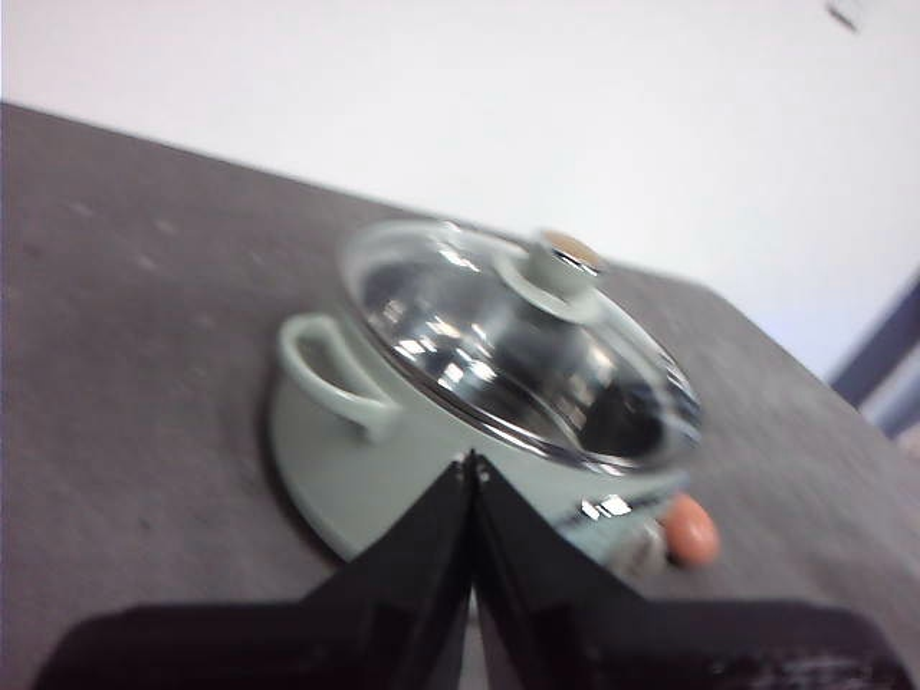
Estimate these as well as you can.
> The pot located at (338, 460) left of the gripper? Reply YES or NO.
YES.
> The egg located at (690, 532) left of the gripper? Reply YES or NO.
NO.
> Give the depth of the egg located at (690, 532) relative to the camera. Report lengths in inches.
19.3 inches.
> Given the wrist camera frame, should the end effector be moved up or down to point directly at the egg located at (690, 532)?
Down.
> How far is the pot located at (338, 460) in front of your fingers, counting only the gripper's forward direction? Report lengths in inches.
6.6 inches.
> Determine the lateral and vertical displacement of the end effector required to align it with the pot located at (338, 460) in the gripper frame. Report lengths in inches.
Left 2.6 inches / down 3.8 inches.
